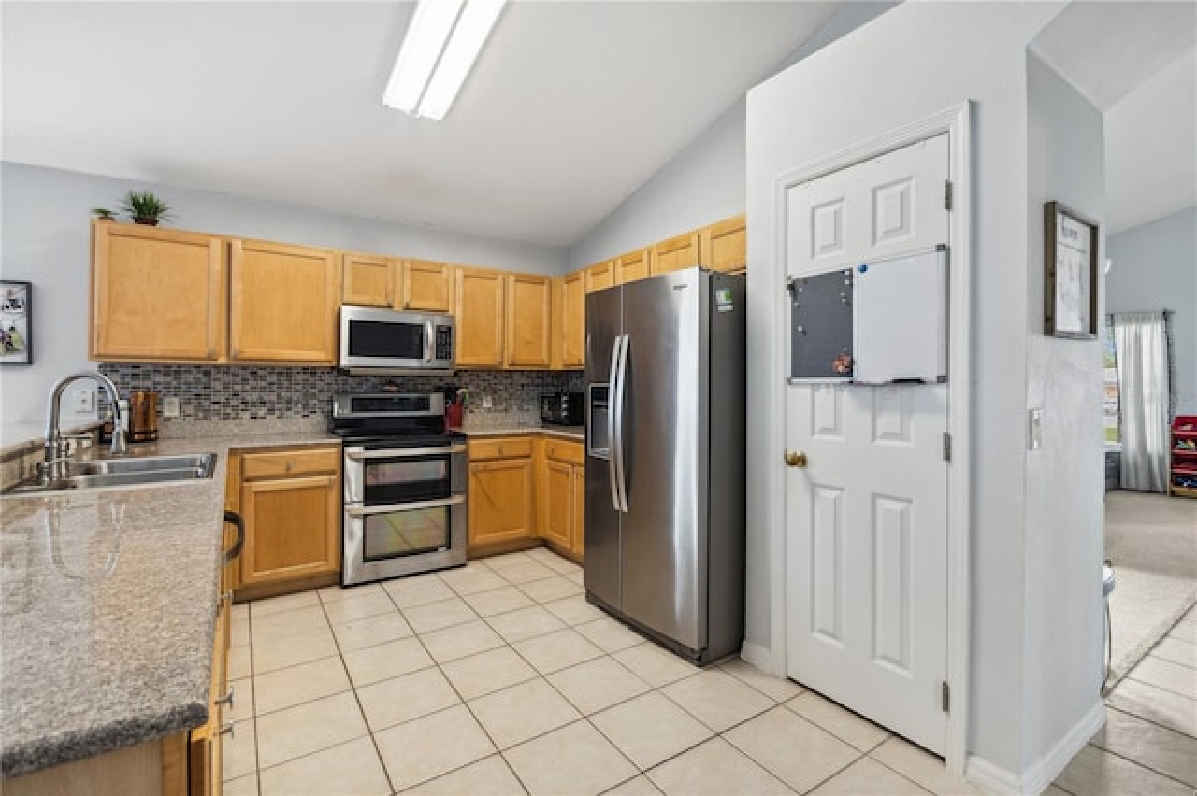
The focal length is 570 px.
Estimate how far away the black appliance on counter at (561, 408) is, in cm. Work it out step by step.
Edge pixels: (539, 408), (584, 408)
Actual span ≈ 36.3 cm
Span in the image = 584 − 539 = 45 px
Depth = focal length × actual span ÷ span in the image = 570 × 36.3 ÷ 45 = 459.8 cm
